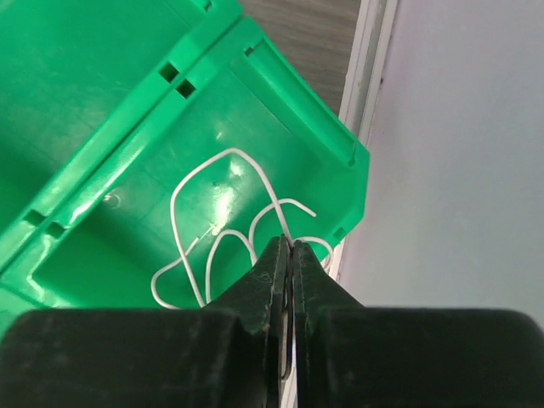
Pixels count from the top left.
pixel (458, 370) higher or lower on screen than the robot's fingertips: lower
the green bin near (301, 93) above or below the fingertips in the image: above
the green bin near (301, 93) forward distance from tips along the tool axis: 113 mm
